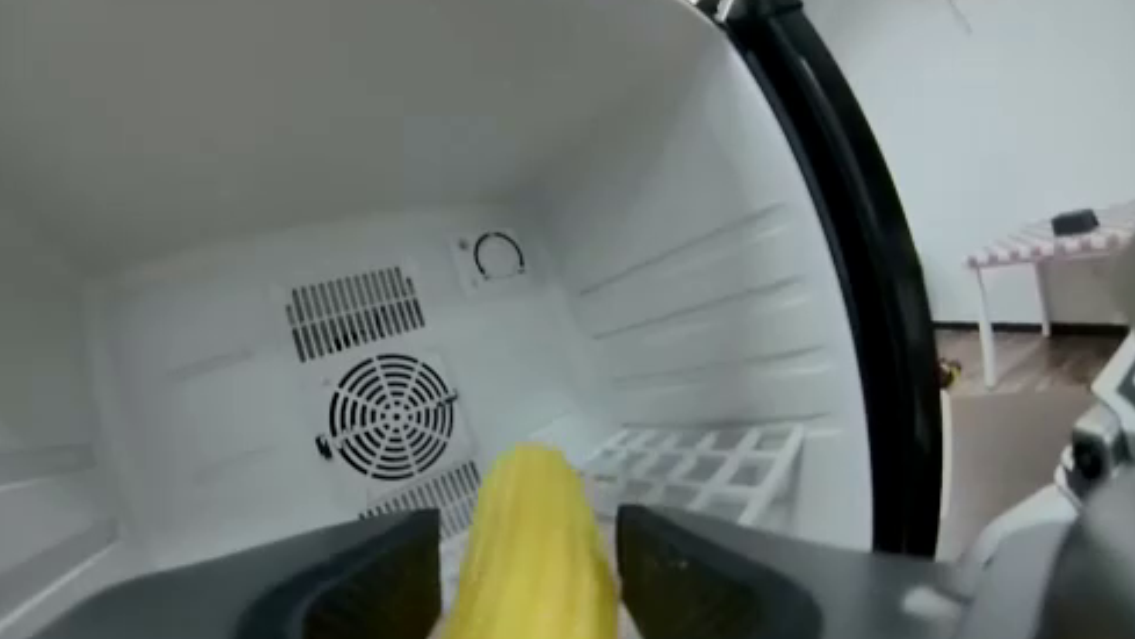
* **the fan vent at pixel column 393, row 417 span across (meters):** 0.085
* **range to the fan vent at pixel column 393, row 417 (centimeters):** 22.5
